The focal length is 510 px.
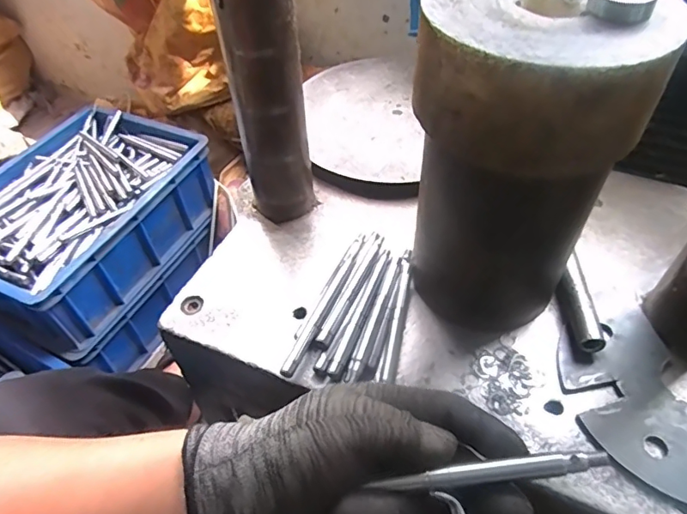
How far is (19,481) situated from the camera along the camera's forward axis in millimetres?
268

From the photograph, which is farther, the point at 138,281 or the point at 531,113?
the point at 138,281

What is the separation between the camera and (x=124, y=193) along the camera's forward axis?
855 mm

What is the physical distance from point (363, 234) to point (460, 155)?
0.209 meters

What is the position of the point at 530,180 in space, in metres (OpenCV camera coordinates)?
(0.110, -0.045, 0.298)

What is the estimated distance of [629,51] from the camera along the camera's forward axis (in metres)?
0.253

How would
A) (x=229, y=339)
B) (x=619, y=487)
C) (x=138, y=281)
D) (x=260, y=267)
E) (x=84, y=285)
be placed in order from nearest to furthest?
(x=619, y=487) → (x=229, y=339) → (x=260, y=267) → (x=84, y=285) → (x=138, y=281)

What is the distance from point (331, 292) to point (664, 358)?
0.935 ft

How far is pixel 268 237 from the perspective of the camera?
20.88 inches

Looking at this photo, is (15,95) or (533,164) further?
(15,95)

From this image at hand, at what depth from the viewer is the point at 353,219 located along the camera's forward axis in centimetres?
53.5

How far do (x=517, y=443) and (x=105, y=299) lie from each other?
2.498 ft

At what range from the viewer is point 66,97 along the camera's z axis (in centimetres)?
159.4

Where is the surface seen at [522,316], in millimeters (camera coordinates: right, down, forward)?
(153, 51, 431)

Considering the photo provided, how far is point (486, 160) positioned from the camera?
300 mm

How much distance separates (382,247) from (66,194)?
637 mm

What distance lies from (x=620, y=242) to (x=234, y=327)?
390 mm

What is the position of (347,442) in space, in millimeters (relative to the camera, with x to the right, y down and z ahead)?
(2, 94, 256)

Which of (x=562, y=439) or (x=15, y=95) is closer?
(x=562, y=439)

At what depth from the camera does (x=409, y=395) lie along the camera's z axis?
29.3cm

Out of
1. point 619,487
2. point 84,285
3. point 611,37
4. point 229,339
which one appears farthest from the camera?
point 84,285

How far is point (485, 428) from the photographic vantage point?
26.9cm

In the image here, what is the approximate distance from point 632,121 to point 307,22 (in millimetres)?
952
